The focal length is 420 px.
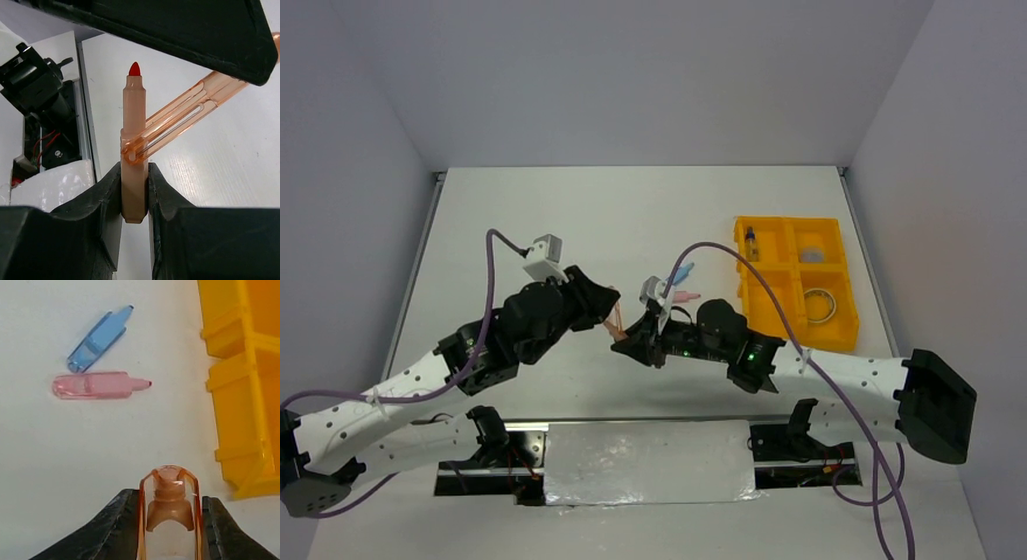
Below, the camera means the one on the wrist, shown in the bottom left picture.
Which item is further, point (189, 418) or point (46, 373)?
point (189, 418)

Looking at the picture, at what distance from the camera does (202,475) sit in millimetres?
490

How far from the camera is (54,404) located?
40.9 centimetres

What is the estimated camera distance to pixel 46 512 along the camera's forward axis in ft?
1.240

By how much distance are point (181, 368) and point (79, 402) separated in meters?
0.148

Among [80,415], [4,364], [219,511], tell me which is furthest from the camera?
[80,415]

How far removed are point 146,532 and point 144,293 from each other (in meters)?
0.404

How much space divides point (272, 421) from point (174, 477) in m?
0.458

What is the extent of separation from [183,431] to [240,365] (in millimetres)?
101

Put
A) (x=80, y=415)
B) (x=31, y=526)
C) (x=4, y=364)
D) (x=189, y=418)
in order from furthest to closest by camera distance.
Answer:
1. (x=189, y=418)
2. (x=80, y=415)
3. (x=4, y=364)
4. (x=31, y=526)

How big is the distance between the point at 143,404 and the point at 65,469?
0.387ft

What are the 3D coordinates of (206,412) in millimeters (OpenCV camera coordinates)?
(84, -9, 517)

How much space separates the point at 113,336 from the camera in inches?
17.79

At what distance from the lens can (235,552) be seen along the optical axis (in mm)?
88

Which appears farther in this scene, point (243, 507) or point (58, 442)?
point (243, 507)

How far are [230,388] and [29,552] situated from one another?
0.287m

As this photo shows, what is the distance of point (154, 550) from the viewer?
14.6cm

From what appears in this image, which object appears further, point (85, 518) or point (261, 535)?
point (261, 535)

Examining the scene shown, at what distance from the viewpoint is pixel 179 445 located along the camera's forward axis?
0.481m

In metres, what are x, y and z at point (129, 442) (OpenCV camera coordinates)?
(-0.010, 0.024, 0.444)

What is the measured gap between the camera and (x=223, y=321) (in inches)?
19.95

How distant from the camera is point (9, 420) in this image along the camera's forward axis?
15.06 inches

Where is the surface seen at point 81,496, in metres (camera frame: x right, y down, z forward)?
(-0.055, 0.073, 0.400)
